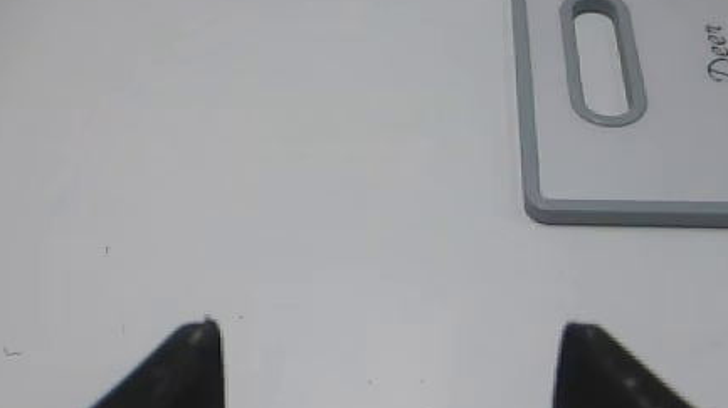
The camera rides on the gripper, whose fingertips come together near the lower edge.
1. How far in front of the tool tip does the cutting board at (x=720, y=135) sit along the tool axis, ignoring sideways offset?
31.4 cm
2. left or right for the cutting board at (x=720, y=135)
right
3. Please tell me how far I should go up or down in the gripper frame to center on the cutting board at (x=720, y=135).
down by 6.6 cm
